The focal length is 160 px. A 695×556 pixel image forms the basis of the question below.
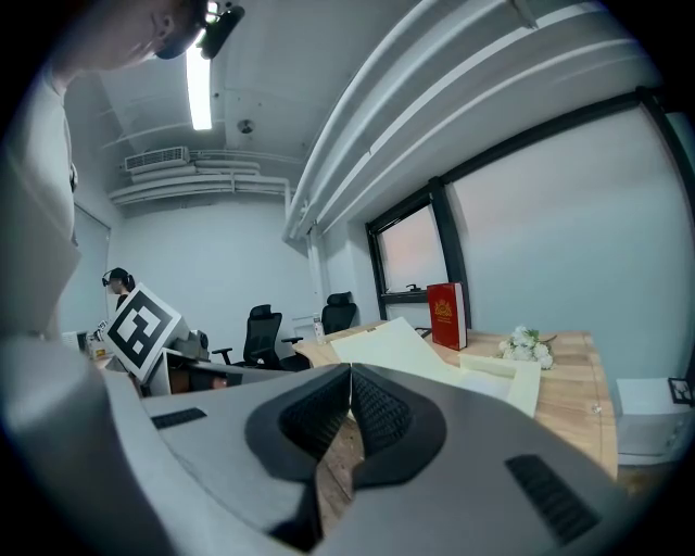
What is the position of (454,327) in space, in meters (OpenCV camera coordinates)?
(0.407, 0.180, 0.567)

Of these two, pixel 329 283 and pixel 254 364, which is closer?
pixel 254 364

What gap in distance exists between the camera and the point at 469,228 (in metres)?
0.98

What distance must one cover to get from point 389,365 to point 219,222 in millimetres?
2724

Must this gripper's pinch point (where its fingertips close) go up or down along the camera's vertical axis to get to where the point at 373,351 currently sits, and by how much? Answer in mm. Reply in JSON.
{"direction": "down", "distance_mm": 156}

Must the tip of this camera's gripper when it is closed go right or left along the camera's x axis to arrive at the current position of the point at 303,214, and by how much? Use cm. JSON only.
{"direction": "left", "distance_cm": 60.0}

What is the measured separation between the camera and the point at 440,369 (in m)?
0.45

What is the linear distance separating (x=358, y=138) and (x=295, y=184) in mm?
1781

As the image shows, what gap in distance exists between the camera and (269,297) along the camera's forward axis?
2.18 meters

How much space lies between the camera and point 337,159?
107.1cm

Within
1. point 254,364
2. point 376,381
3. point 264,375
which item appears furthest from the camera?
point 254,364

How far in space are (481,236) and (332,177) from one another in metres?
1.21

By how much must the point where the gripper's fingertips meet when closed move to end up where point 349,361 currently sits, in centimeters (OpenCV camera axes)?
(0.4, 16.4, 31.4)

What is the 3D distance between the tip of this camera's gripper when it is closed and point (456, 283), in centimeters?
61.1

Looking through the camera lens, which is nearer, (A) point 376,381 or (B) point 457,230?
(A) point 376,381

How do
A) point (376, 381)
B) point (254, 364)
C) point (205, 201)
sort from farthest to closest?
1. point (205, 201)
2. point (254, 364)
3. point (376, 381)

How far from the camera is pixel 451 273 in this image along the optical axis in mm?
1065

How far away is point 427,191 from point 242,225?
238.5 centimetres

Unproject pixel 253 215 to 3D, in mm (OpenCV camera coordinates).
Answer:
(-1457, -995, 2172)

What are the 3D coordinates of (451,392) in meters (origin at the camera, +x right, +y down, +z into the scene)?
(0.047, 0.052, 0.061)

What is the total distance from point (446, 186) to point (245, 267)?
8.145 feet

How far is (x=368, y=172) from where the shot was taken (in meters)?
1.23

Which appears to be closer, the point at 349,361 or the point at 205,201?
the point at 349,361

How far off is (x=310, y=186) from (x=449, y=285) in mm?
1323

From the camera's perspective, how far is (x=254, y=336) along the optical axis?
169.1 centimetres

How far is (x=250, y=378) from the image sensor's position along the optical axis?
116 millimetres

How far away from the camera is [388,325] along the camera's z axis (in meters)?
0.58
